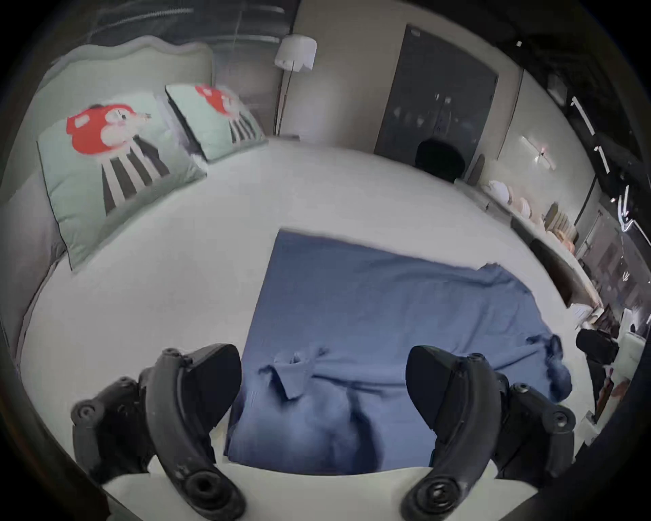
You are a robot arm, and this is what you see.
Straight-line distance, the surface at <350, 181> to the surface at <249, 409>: 0.578 m.
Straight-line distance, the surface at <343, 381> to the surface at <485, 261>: 0.460 m.
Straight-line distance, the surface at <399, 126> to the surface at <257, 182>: 2.477 m.
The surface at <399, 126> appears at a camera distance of 2.010 m.
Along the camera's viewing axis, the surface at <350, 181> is 0.550 m out.
